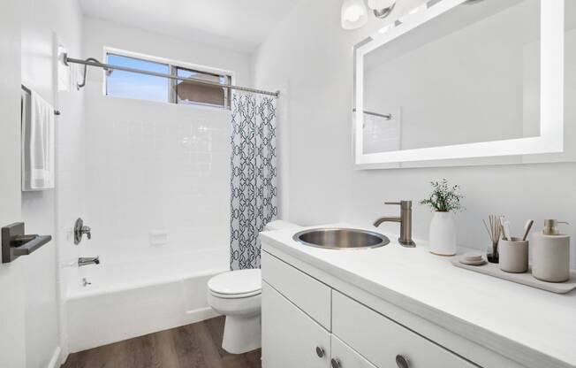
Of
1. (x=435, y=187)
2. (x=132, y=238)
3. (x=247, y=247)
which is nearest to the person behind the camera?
(x=435, y=187)

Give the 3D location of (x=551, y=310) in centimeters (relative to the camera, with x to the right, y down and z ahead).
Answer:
(59, 28, 61)

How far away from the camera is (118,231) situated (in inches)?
106

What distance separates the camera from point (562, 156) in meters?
0.85

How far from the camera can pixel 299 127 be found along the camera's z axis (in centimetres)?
225

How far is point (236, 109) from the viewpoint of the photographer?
7.82 feet

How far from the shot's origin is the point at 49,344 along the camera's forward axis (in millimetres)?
1538

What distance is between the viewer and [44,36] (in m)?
1.50

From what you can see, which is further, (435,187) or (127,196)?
(127,196)

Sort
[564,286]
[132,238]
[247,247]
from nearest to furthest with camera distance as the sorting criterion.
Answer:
[564,286] → [247,247] → [132,238]

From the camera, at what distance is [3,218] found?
64cm

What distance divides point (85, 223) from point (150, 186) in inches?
24.9

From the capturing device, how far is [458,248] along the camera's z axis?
3.70 feet

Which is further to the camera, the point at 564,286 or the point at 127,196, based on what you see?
the point at 127,196

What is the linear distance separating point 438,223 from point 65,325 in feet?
7.54

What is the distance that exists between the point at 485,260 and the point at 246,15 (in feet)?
8.48

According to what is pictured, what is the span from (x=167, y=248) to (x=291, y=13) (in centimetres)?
257

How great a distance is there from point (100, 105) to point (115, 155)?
1.56 feet

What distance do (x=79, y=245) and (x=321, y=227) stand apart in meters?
2.06

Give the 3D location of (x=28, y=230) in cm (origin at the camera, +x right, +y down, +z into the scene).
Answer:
(-118, 21, 126)

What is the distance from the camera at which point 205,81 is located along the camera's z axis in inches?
89.2

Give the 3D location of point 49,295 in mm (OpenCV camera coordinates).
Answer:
(-1365, 636, 1579)

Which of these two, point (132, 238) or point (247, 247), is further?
point (132, 238)
